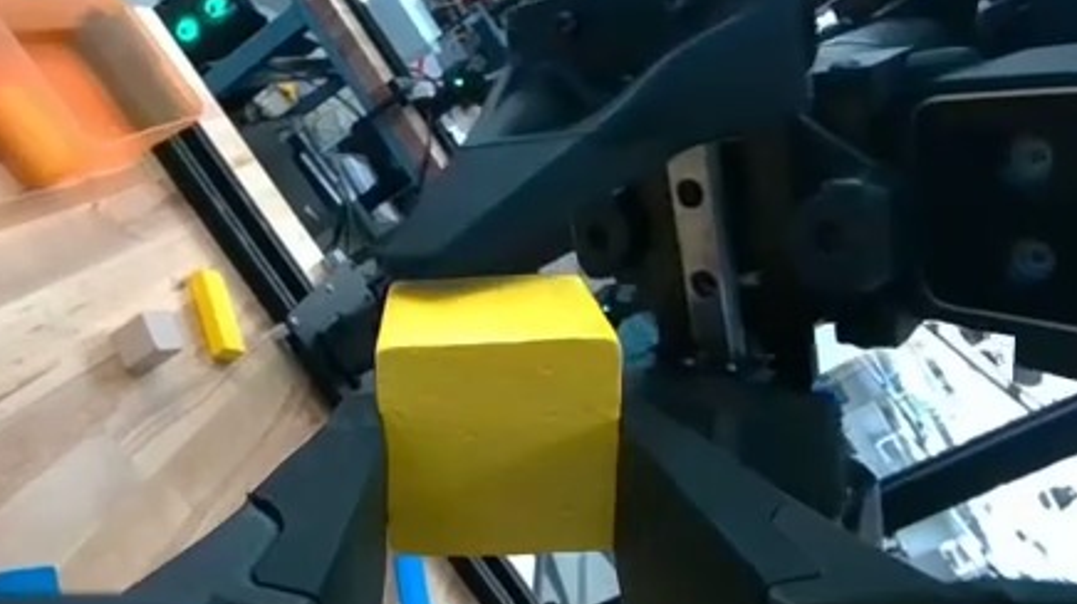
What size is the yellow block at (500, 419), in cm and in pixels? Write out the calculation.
Real size ≈ 3.9 cm
Endpoints: (500, 280), (500, 555)
Size in pixels = 555 - 280 = 275 px
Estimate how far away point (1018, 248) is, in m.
0.151
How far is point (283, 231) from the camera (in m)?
0.843
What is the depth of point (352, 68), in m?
1.681
